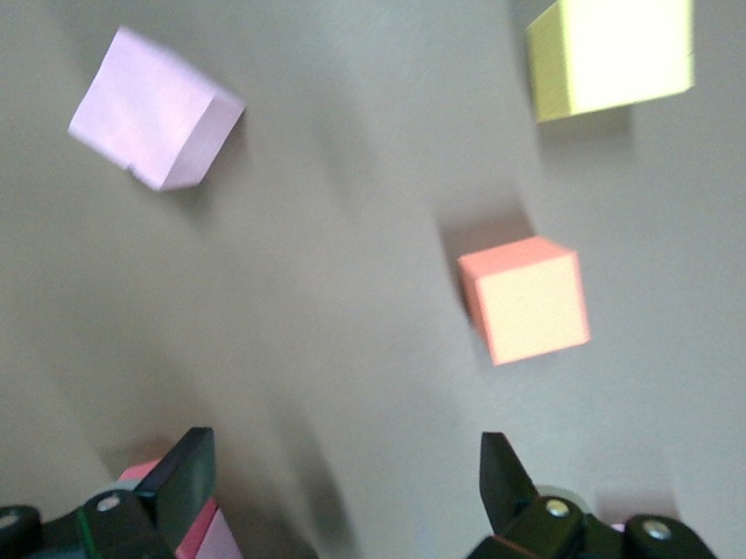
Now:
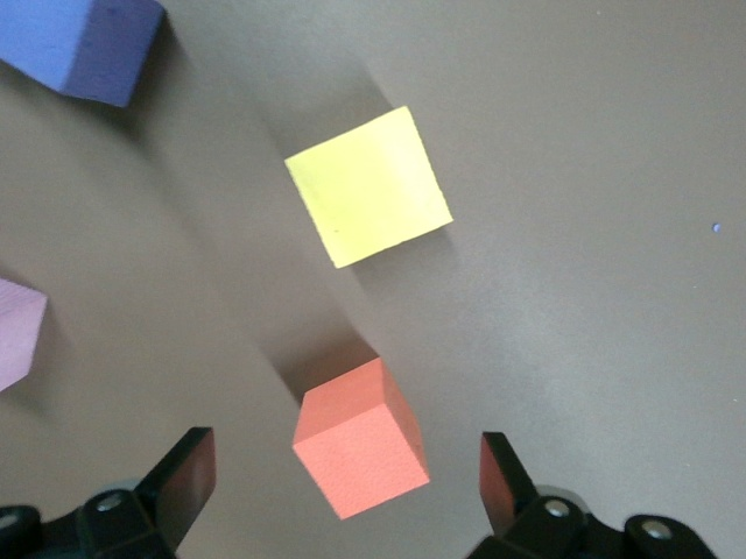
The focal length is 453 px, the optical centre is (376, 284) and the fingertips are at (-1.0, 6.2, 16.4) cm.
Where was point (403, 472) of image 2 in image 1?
[566, 327]
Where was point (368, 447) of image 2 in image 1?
[543, 295]
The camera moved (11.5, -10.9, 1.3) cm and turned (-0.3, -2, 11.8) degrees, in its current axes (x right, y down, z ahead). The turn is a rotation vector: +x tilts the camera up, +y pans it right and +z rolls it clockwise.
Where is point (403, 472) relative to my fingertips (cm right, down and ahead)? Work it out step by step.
Match in image 1: (566, 327)
Lens distortion: small
With the camera's turn undone = (566, 327) rotated by (0.3, 2, -11.8) degrees = (589, 283)
Disparity in y = 283 - 472 = -189 px
Pixels from centre = 283 - 284 = -1 px
Depth = (focal length · move down - pixels from centre · move ahead) / disparity = (453 · (-10.9) - (-1) · 1.3) / (-189) = (-4937.7 - (-1.3)) / (-189) = -4936.4 / (-189) = 26.1 cm
Right of the camera = (x - centre x) · depth / focal length = (403 - 376) · 26.1 / 453 = 1.6 cm
Down from the camera = (y - centre y) · depth / focal length = (472 - 284) · 26.1 / 453 = 10.8 cm
Offset = (right, down, depth) - fingertips = (1.6, 10.8, 26.1) - (-1.0, 6.2, 16.4) = (2.6, 4.6, 9.7) cm
Would closing now pinch that exact spot? no
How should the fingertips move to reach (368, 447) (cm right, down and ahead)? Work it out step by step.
Match in image 1: (543, 295)
Lens distortion: small
With the camera's turn undone = (543, 295) rotated by (0.3, 2, -11.8) degrees = (560, 256)
Disparity in x = 560 - 368 = 192 px
Pixels from centre = 560 - 376 = 184 px
Depth = (focal length · move right - pixels from centre · move ahead) / disparity = (453 · 11.5 - 184 · 1.3) / 192 = (5209.5 - 239.2) / 192 = 4970.3 / 192 = 25.9 cm
Right of the camera = (x - centre x) · depth / focal length = (368 - 376) · 25.9 / 453 = -0.5 cm
Down from the camera = (y - centre y) · depth / focal length = (447 - 284) · 25.9 / 453 = 9.3 cm
Offset = (right, down, depth) - fingertips = (-0.5, 9.3, 25.9) - (-1.0, 6.2, 16.4) = (0.5, 3.1, 9.5) cm
Would closing now pinch that exact spot? no
